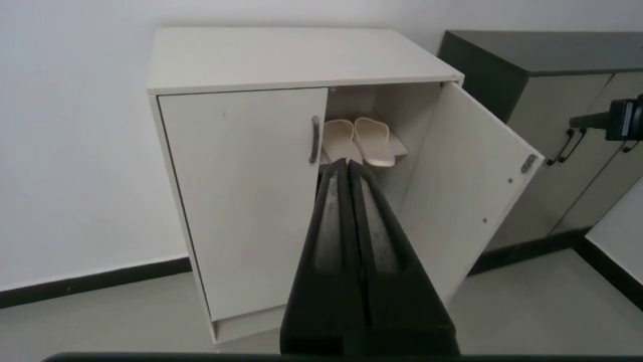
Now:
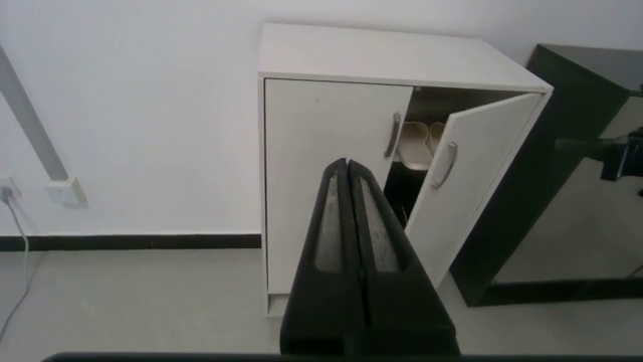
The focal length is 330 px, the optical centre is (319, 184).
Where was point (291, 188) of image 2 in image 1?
[214, 210]
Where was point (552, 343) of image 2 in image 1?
[493, 309]
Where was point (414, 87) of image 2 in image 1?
[329, 88]
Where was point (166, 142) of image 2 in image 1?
[62, 173]
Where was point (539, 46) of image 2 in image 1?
[447, 33]
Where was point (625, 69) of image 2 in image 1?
[523, 51]
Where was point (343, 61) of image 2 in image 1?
[248, 66]
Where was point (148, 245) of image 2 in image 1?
[63, 291]
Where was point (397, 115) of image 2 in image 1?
[316, 118]
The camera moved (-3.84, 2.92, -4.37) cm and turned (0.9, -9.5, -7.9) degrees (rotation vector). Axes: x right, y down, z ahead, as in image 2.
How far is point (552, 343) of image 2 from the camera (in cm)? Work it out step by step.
Same point in image 1: (493, 309)
Lens distortion: small
Corrected for the turn = (493, 309) rotated by (-0.9, 9.5, 7.9) degrees = (549, 358)
Parallax in y = 358 - 343 = 15 px
Pixels from centre = 358 - 184 = 174 px
Depth = (focal length × move down - pixels from centre × move ahead) / parallax = (330 × 2.92 - 174 × (-4.37)) / 15 = (963.6 - (-760.38)) / 15 = 1723.98 / 15 = 114.9 cm
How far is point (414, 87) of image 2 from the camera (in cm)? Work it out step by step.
Same point in image 1: (329, 88)
Lens distortion: small
Corrected for the turn = (329, 88) rotated by (-0.9, 9.5, 7.9) degrees = (397, 98)
Parallax in x = 397 - 414 = -17 px
Pixels from centre = 397 - 319 = 78 px
Depth = (focal length × move right - pixels from centre × move ahead) / parallax = (330 × (-3.84) - 78 × (-4.37)) / (-17) = (-1267.2 - (-340.86)) / (-17) = -926.34 / (-17) = 54.5 cm
